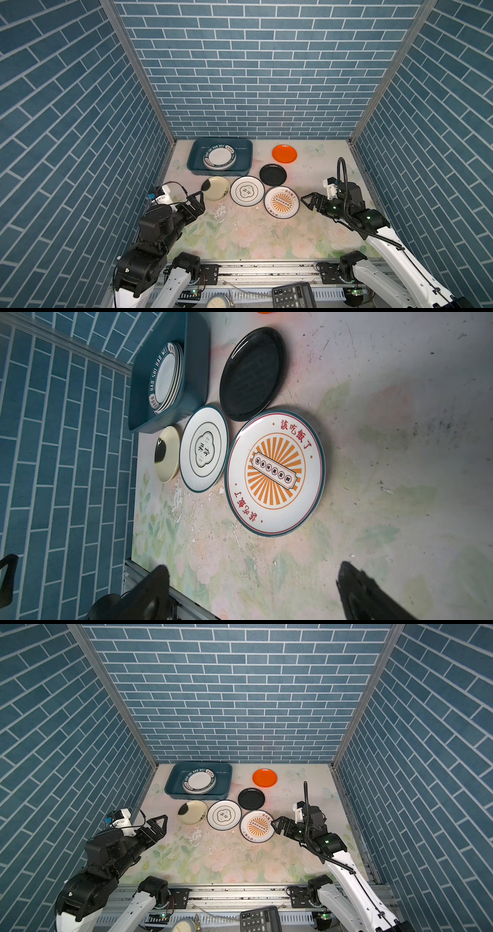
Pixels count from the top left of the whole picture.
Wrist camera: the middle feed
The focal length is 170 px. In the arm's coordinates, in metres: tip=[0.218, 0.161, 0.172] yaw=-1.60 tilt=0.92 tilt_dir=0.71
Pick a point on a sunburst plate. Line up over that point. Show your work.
Sunburst plate: pixel (275, 472)
Spot straight below the gripper: (335, 532)
Error right in the image ≈ -0.079 m
Error up in the image ≈ 0.080 m
Image right, in the arm's axes = (cos(yaw), sin(yaw)) = (cos(-1.60), sin(-1.60)) = (-0.029, -1.000)
Image up, in the arm's axes = (-sin(yaw), cos(yaw)) = (1.000, -0.029)
Move = error right × image right + error up × image up = -0.079 × (-0.029, -1.000) + 0.080 × (1.000, -0.029) = (0.082, 0.077) m
Target = tip + move = (0.218, 0.161) + (0.082, 0.077) = (0.300, 0.238) m
Length of the move = √(0.082² + 0.077²) = 0.112 m
Lined up before moving (within 0.02 m)? 0.112 ≥ 0.02, so no
